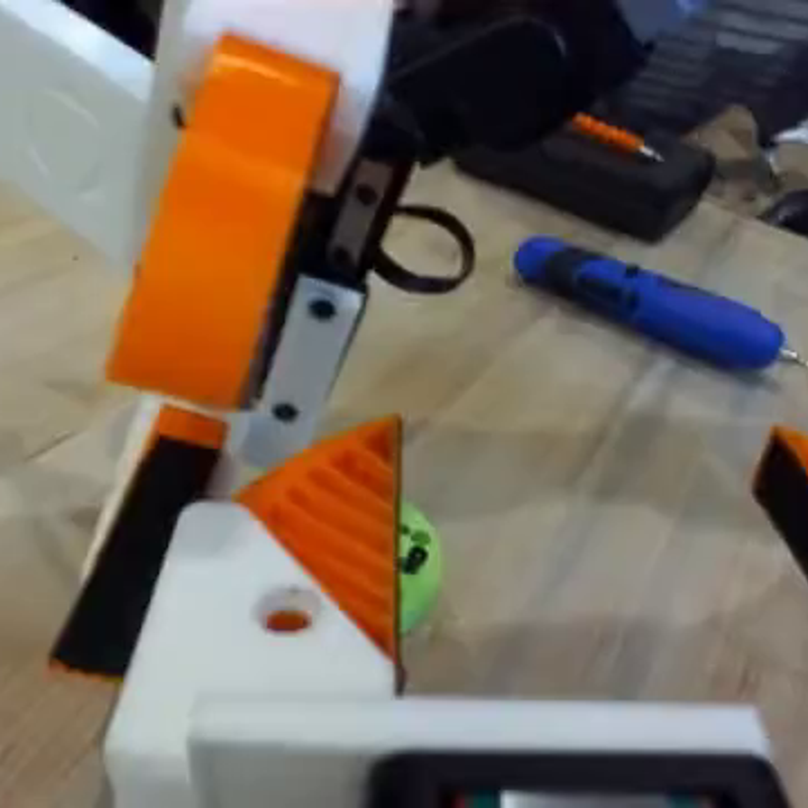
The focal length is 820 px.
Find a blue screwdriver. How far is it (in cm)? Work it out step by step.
Location: (652, 304)
Endpoints: (517, 253), (802, 363)
Size in pixels = √((802 - 517)² + (363 - 253)²) = 305 px
Actual size ≈ 23.5 cm
Distance = focal length · actual size / size in pixels = 820 · 23.5 / 305 = 63.2 cm
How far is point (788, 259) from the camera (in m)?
0.815
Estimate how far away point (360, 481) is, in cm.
14.8
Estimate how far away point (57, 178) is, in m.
0.246
